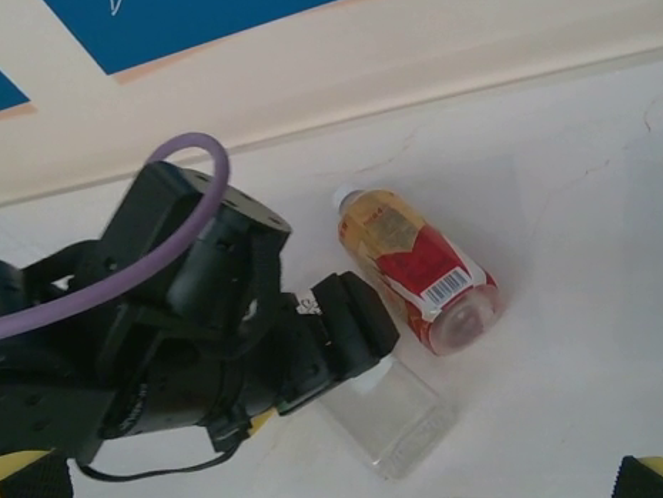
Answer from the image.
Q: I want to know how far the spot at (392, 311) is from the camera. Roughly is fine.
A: 47 centimeters
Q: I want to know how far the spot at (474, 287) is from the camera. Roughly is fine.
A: 38 centimeters
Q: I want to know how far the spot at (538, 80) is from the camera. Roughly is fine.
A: 56 centimeters
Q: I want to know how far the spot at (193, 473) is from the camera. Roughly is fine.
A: 45 centimeters
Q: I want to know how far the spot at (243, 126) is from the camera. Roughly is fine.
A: 69 centimeters
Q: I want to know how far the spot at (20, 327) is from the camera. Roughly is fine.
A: 19 centimeters
